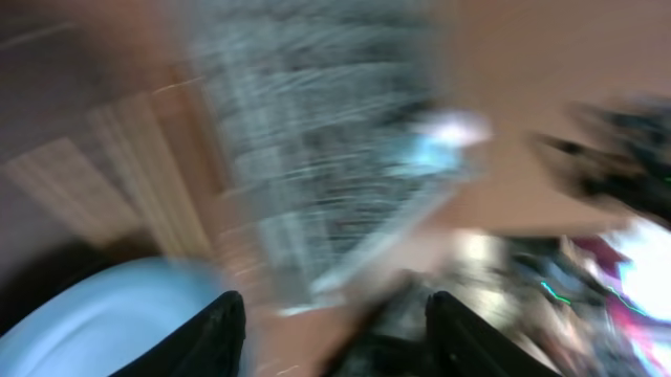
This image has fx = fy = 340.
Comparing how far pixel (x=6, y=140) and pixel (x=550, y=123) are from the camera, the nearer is pixel (x=6, y=140).
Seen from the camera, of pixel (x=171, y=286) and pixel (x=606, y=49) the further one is pixel (x=606, y=49).
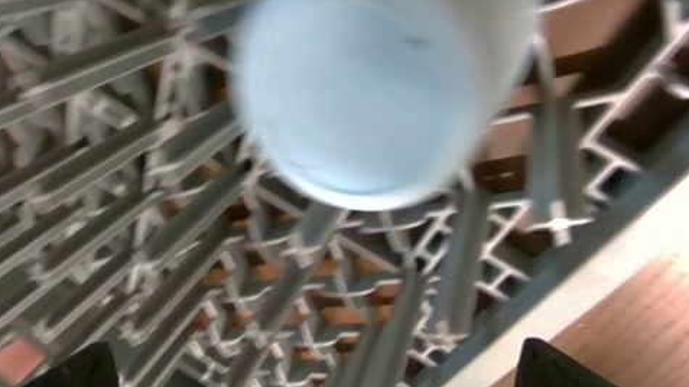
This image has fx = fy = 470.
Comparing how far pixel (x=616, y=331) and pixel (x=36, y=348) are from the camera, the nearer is pixel (x=616, y=331).
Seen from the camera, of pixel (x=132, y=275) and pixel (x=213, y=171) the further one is pixel (x=132, y=275).
